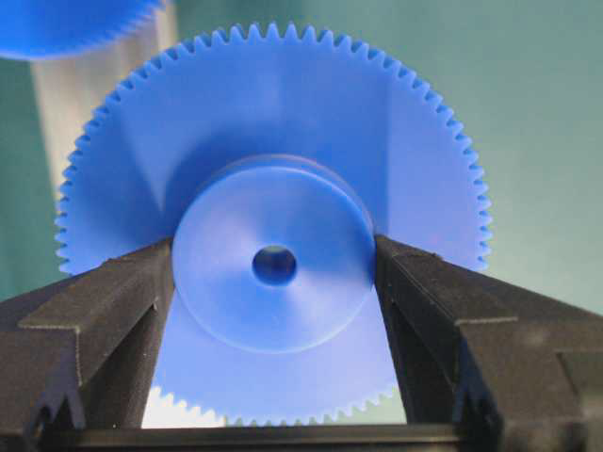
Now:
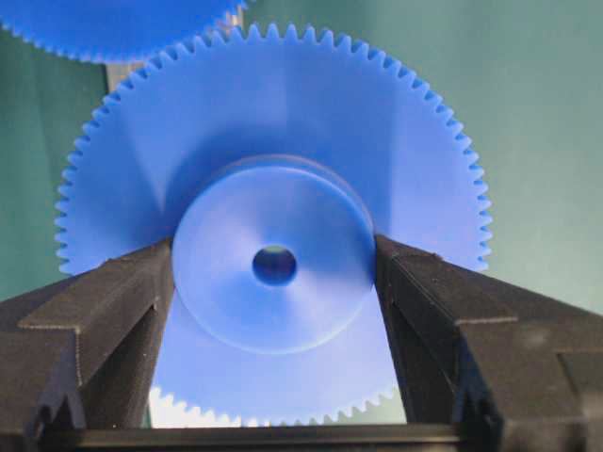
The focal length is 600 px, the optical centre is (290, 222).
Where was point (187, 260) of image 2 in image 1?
moved
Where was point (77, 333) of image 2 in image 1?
on the gripper
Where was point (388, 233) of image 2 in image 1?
moved
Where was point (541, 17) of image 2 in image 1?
[492, 12]
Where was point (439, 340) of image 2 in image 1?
on the gripper
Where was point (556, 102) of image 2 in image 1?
[509, 97]
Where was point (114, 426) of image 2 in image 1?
on the gripper
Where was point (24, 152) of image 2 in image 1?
out of view
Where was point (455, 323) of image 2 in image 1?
on the gripper
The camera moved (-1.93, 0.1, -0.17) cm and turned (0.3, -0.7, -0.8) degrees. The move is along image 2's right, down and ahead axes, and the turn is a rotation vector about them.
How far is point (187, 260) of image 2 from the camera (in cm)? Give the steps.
Match in image 1: it moved, so can't triangulate
Estimated depth ≈ 15.6 cm
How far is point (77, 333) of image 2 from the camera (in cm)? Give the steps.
Match in image 1: it moves with the camera, so can't triangulate
Estimated depth ≈ 10.0 cm
